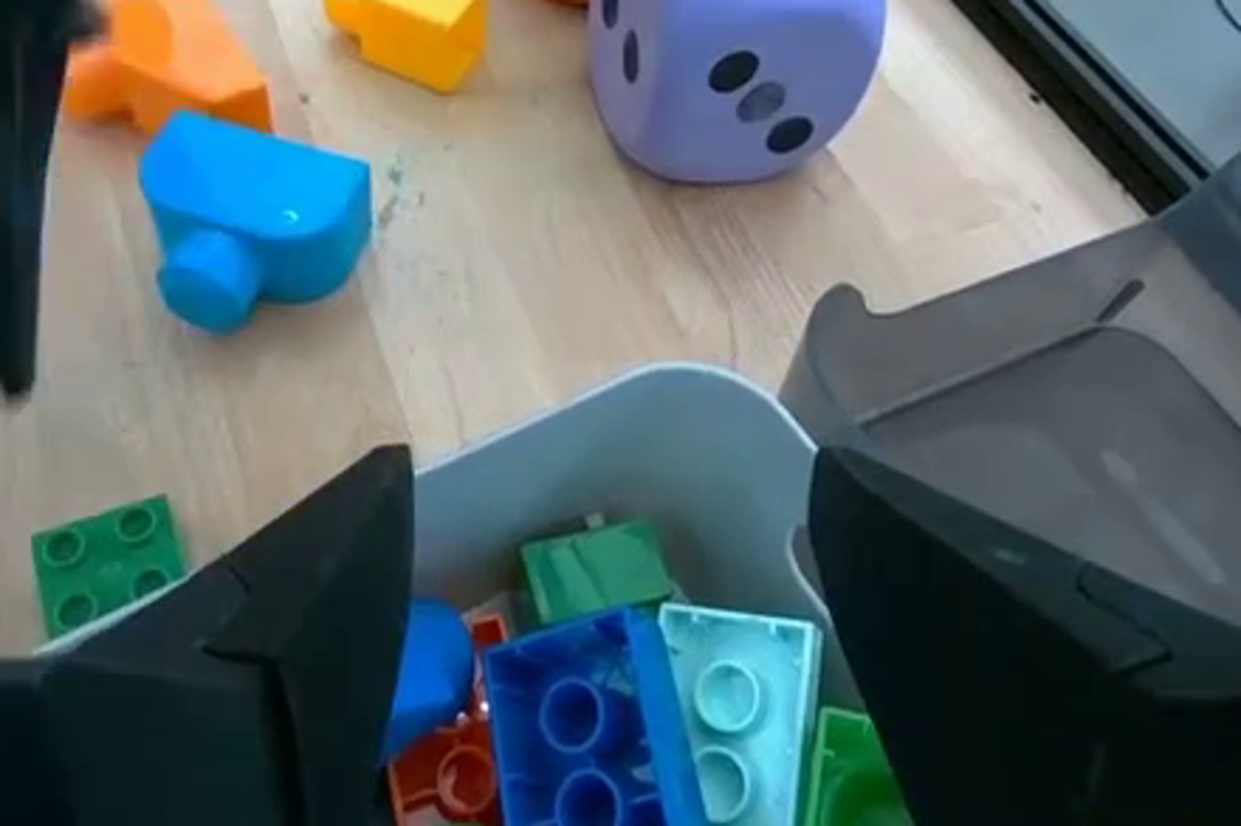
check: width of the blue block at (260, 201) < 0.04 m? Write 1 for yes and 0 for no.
0
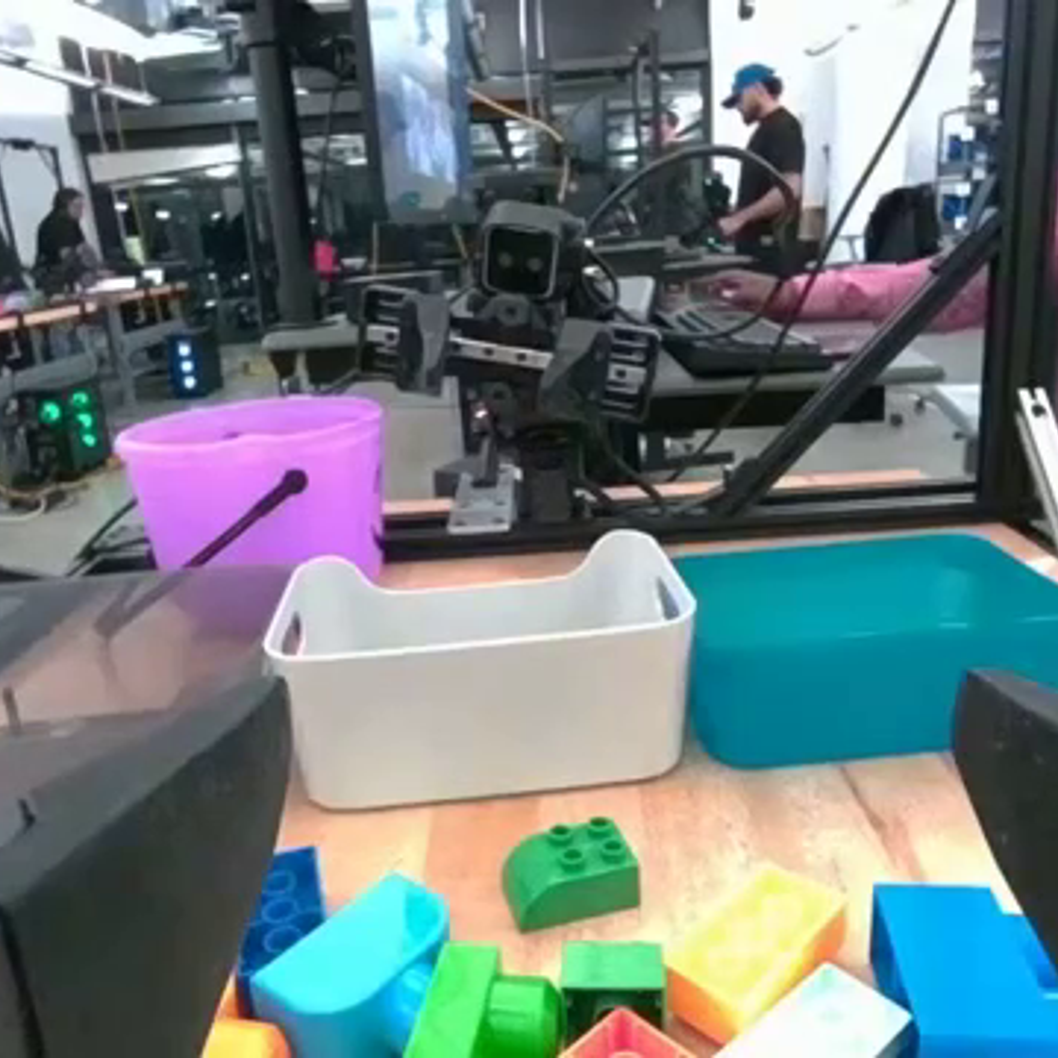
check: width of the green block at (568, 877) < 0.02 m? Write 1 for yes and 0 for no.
0
